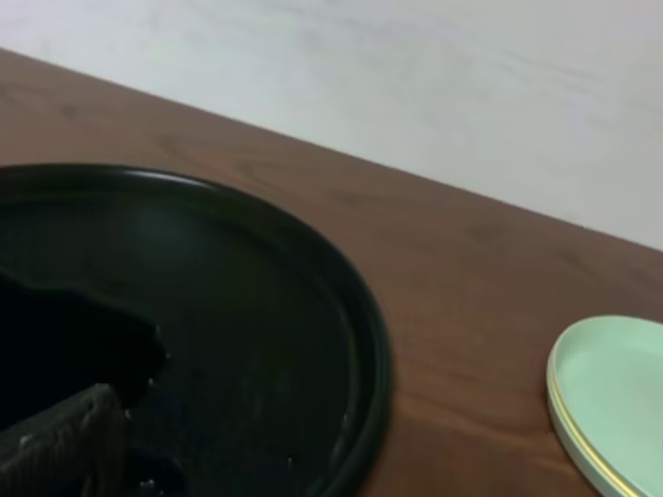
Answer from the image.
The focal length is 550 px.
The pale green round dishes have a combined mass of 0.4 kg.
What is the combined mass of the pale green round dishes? Their combined mass is 0.4 kg.
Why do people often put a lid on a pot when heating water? A lid keeps the heat in, so the water boils sooner.
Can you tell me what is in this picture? A large round black tray or dish and a small stack of pale green round dishes sit on a brown wooden surface, with a whitish area behind.
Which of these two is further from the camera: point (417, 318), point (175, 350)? point (417, 318)
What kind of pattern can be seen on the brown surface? It has a wood grain pattern.
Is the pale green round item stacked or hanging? Stacked
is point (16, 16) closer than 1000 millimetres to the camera Yes
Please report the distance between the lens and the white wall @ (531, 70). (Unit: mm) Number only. 532
